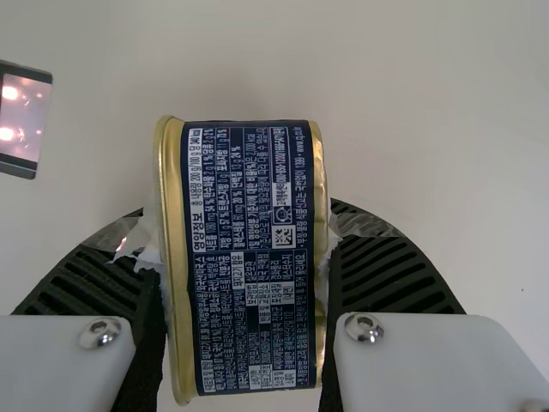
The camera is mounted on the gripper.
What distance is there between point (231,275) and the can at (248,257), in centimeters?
Estimated: 0.7 centimeters.
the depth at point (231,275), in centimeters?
Around 9.8 centimeters.
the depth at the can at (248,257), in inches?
It's about 3.9 inches away.
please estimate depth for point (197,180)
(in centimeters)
It's about 9.5 centimeters away.
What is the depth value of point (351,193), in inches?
It's about 7.7 inches away.
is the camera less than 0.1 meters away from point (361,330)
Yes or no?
yes
